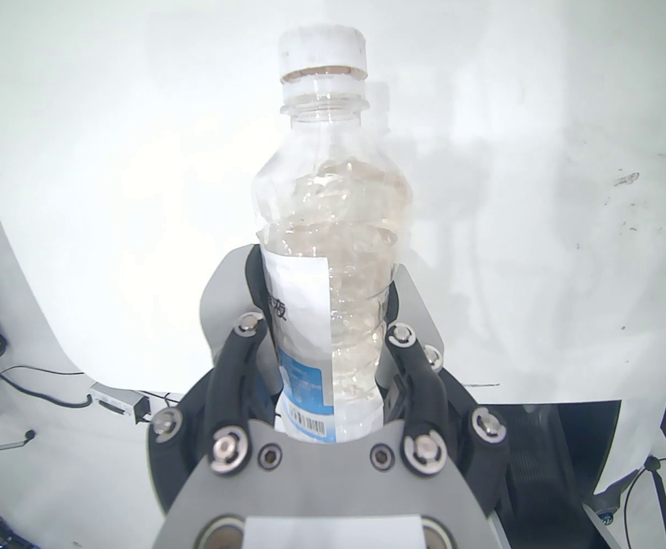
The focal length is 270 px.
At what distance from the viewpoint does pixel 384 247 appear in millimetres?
94

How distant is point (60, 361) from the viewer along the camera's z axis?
4.454 feet

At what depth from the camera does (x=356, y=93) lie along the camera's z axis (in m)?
0.08

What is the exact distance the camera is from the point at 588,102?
0.382ft

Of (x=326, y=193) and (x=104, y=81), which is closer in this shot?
(x=326, y=193)

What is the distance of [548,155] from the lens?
12.9 centimetres

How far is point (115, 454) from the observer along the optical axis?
1417 mm

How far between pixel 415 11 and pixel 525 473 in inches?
29.19

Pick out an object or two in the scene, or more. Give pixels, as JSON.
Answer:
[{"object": "clear water bottle", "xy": [328, 219]}]

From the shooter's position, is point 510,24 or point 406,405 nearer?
point 406,405

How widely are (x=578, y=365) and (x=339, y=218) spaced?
19.9cm

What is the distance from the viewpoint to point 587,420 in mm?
537

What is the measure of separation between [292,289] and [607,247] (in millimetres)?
175

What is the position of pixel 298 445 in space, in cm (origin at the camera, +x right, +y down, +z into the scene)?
(-0.8, 3.8, 5.9)

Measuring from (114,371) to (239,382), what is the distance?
0.25 metres

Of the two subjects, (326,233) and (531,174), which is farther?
(531,174)

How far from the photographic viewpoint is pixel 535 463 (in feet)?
1.69

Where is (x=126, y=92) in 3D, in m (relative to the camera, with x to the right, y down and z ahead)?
(-0.119, -0.106, 0.141)
